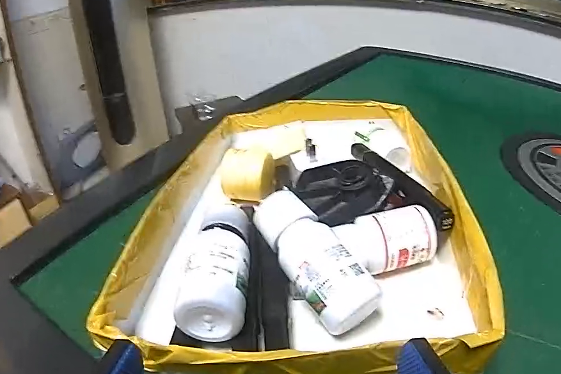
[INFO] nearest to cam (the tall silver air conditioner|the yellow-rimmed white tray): yellow-rimmed white tray
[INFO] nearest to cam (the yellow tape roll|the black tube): black tube
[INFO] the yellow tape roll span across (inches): 1.6
